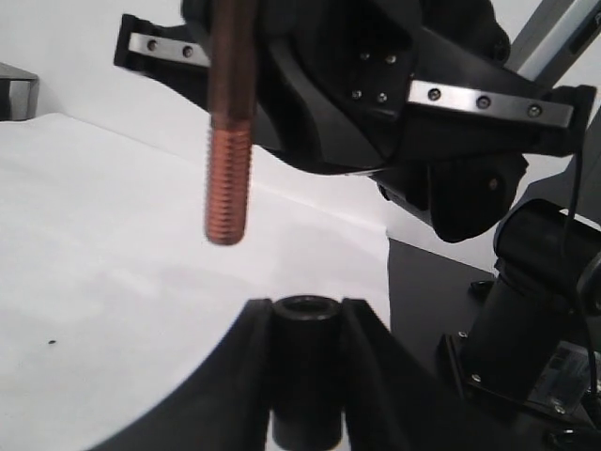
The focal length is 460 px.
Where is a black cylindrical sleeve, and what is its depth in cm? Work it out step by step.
Location: (305, 377)
Edges: (272, 373), (340, 373)
Size in pixels = 340 − 272 = 68 px
Actual size ≈ 1.5 cm
Depth = focal length × actual size / size in pixels = 460 × 1.5 / 68 = 10.1 cm
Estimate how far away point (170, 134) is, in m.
0.774
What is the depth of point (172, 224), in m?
0.522
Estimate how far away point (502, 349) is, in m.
0.385
